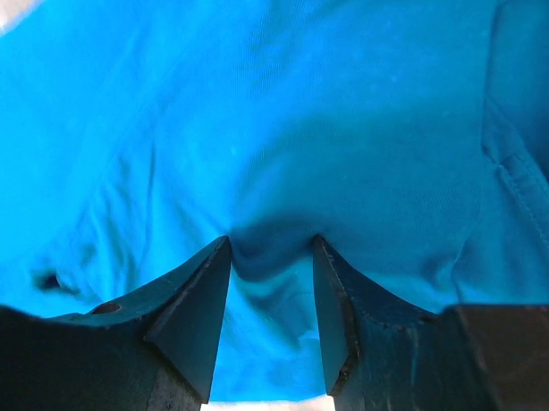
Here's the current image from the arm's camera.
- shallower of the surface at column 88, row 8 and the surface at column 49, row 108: The surface at column 88, row 8
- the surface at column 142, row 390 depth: 0.065 m
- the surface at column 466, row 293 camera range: 0.148 m
